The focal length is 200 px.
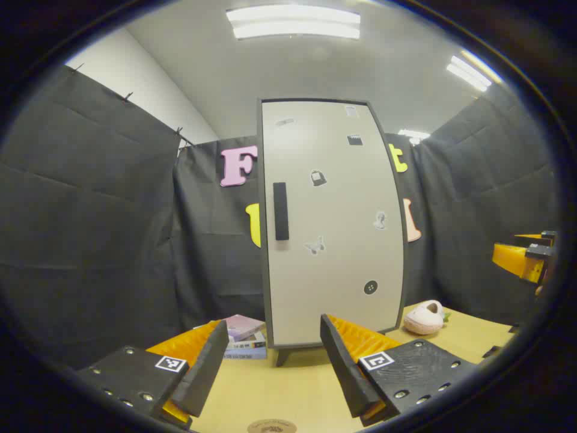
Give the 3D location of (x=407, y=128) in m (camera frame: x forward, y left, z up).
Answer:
(2.501, -2.067, 1.670)

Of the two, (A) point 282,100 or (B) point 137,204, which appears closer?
(A) point 282,100

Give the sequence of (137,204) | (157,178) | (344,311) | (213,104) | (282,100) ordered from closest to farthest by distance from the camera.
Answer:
1. (344,311)
2. (282,100)
3. (137,204)
4. (157,178)
5. (213,104)

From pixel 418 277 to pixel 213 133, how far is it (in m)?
3.379

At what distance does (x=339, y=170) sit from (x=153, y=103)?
2070 mm

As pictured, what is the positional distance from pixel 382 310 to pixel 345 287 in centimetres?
14.5

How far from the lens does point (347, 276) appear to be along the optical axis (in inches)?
16.86

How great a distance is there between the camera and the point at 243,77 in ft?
5.980

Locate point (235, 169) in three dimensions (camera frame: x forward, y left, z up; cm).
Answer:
(120.3, 34.6, 35.3)

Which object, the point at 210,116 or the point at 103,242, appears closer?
the point at 103,242

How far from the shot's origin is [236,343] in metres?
0.541

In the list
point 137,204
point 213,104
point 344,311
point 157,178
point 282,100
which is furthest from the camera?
point 213,104

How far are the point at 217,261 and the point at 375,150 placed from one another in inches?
37.35

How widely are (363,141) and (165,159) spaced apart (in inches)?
50.39

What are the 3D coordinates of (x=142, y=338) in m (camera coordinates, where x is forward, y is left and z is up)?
(0.573, 0.725, -0.723)

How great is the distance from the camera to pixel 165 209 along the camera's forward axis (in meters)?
1.061

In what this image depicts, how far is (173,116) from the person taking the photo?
1.644 metres

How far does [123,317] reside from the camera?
0.534 m

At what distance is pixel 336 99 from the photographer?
0.486 m

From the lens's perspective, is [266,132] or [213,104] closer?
[266,132]

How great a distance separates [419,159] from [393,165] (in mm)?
1122

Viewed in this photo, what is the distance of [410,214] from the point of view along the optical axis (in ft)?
3.556

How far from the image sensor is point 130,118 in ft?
2.442
